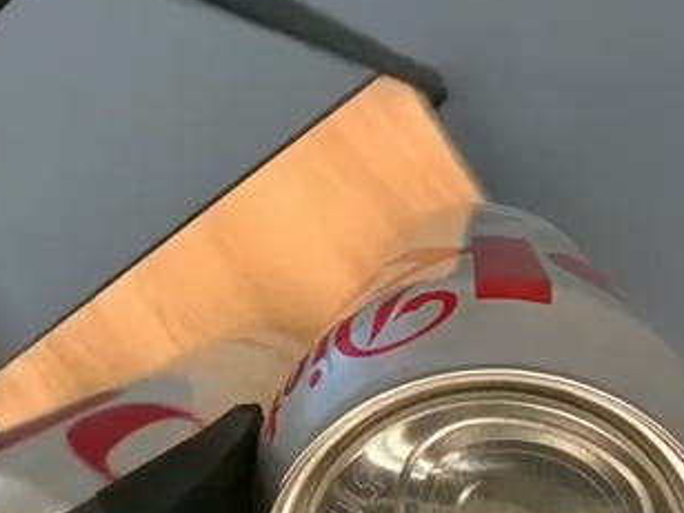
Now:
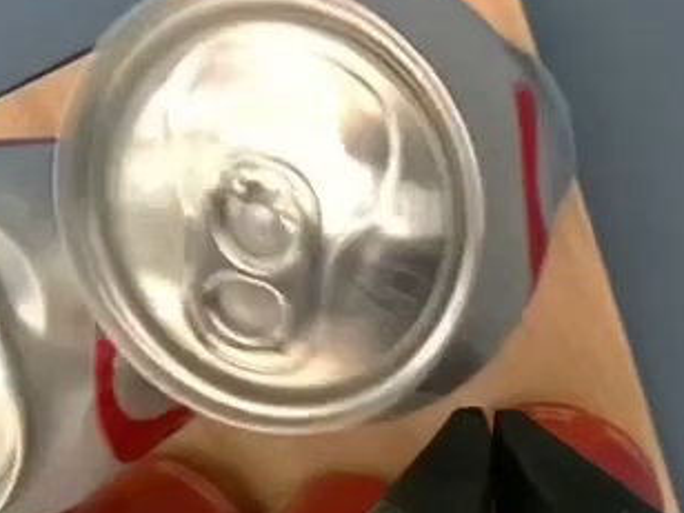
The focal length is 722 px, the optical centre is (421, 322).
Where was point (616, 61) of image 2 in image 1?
[569, 185]
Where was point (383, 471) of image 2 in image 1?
out of view
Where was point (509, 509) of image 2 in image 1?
on the gripper
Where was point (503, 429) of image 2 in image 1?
on the gripper
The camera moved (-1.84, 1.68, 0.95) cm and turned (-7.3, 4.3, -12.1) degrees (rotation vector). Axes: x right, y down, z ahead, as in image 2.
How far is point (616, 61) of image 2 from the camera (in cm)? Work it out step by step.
In image 1: (569, 185)
Lens distortion: small
With the camera's turn undone = (569, 185) rotated by (7.3, -4.3, 12.1) degrees = (553, 120)
Parallax in x = 553 - 616 = -63 px
Pixels from centre = 553 - 421 = 132 px
Depth = (focal length · move right - pixels from centre · move ahead) / parallax = (722 · (-1.84) - 132 · 0.95) / (-63) = (-1328.48 - 125.4) / (-63) = -1453.88 / (-63) = 23.1 cm
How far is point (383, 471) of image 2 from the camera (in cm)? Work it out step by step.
In image 1: out of view, so can't triangulate
Depth ≈ 23.2 cm
